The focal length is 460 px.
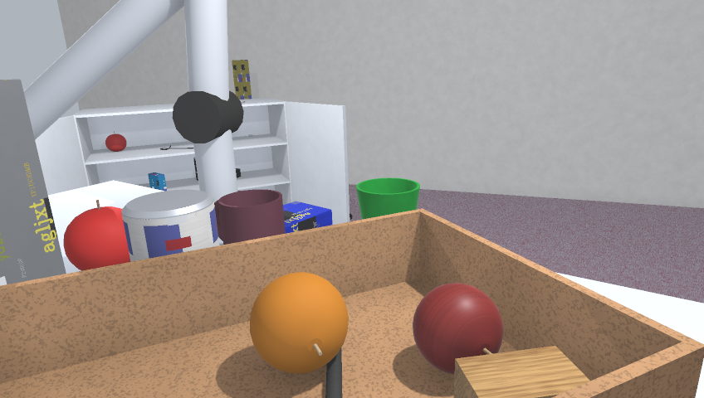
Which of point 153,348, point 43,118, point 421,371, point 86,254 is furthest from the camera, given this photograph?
point 43,118

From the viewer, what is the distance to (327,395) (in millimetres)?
294

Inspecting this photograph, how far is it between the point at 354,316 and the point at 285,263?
77 mm

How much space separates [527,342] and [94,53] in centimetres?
60.6

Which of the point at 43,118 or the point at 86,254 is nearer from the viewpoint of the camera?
the point at 86,254

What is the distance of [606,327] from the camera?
27.2 cm

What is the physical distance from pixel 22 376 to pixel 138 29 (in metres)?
0.431

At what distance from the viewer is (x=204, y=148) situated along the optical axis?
2.035ft

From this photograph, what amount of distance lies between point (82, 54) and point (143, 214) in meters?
0.357

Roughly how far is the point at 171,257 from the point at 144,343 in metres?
0.075

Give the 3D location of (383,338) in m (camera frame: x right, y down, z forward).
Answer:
(0.026, 0.113, 0.367)

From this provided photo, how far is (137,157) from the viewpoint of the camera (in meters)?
1.783

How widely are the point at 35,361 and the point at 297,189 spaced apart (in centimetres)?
169.7

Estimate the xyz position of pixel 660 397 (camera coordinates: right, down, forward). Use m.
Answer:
(0.150, 0.097, 0.222)

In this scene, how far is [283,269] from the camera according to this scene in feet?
1.317

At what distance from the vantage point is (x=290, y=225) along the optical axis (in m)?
0.563

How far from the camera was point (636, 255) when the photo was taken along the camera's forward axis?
242.6 cm

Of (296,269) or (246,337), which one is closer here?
(246,337)

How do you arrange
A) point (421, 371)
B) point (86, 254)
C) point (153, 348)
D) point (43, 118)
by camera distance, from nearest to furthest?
point (421, 371), point (153, 348), point (86, 254), point (43, 118)

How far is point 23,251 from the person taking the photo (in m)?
0.385

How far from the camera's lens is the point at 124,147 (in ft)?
6.269

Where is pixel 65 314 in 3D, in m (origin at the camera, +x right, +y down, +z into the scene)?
(-0.212, 0.086, 0.337)
